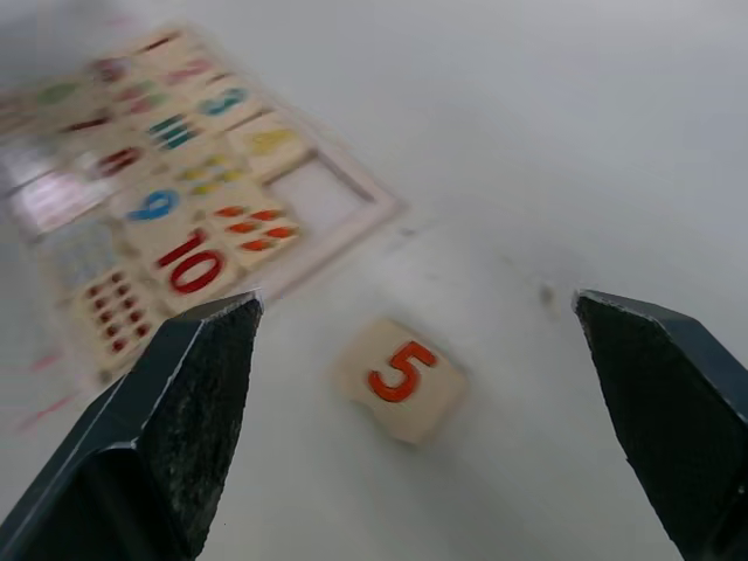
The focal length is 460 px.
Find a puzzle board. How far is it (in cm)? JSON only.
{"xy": [172, 189], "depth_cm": 19.0}
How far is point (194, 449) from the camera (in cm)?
6.7
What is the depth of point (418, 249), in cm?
17.0
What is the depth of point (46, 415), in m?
0.15
